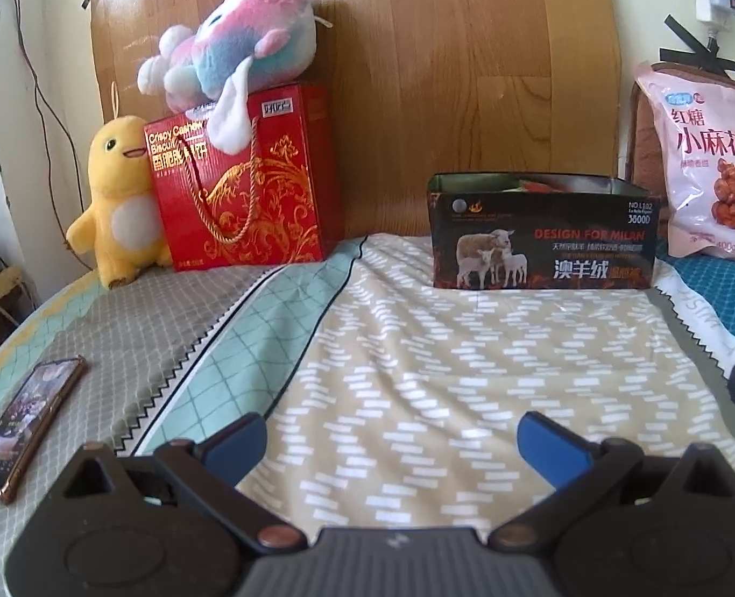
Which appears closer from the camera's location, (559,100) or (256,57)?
(256,57)

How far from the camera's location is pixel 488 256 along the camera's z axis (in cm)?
31.4

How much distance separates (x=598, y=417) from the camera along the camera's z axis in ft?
0.59

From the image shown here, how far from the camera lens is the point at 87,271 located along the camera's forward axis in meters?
0.63

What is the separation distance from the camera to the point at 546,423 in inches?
4.55

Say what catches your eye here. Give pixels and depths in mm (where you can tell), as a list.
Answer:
- yellow plush (118, 201): 428 mm
- wooden headboard (441, 61): 402 mm
- pastel plush (231, 55): 316 mm
- phone (27, 427)
- black open-topped box (543, 233): 296 mm
- red biscuit gift box (241, 184): 414 mm

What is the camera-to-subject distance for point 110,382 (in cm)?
26.6

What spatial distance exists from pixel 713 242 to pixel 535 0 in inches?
13.29

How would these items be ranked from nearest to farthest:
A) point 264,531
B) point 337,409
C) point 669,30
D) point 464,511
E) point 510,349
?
point 264,531, point 464,511, point 337,409, point 510,349, point 669,30

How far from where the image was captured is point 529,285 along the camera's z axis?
12.53 inches

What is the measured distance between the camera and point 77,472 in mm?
67

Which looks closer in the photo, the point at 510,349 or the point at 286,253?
the point at 510,349

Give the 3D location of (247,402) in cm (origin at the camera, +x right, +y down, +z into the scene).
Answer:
(-7.0, 5.9, 22.0)

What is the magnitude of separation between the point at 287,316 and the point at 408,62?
0.33 metres

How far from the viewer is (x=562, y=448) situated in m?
0.10

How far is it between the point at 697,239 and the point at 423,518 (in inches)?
16.20

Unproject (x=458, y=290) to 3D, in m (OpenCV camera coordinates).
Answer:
(0.075, -0.007, 0.324)

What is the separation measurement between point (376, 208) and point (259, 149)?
17.9cm
